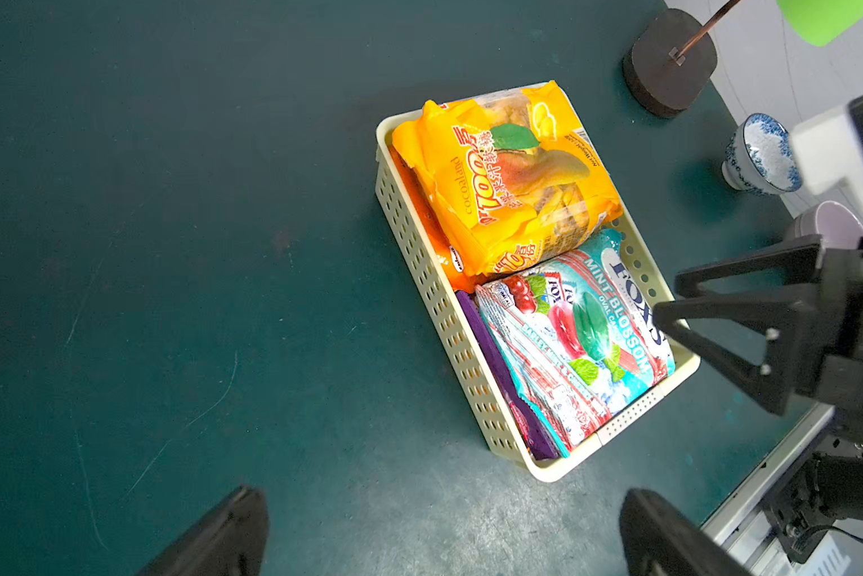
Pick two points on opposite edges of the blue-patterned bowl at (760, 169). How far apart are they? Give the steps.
Real span ≈ 10.0 cm
Edges: (745, 120), (767, 194)
Apparent span = √((767 − 745)² + (194 − 120)²) = 77 px
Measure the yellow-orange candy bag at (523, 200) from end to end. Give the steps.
Real span ≈ 13.2 cm
Edges: (468, 99), (553, 256)
Apparent span = √((553 − 468)² + (256 − 99)²) = 179 px
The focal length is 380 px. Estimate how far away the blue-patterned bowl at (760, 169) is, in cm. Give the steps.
Depth = focal length × real span / apparent span = 380 × 10.0 / 77 = 49.4 cm
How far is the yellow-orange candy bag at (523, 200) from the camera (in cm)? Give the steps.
Depth = focal length × real span / apparent span = 380 × 13.2 / 179 = 28.0 cm
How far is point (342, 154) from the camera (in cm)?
37.3
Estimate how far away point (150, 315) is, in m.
0.290
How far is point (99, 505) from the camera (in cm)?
25.4
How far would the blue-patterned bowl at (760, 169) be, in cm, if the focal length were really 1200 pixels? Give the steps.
Depth = focal length × real span / apparent span = 1200 × 10.0 / 77 = 155.8 cm
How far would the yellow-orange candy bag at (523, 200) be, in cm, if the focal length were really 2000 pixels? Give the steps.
Depth = focal length × real span / apparent span = 2000 × 13.2 / 179 = 147.5 cm
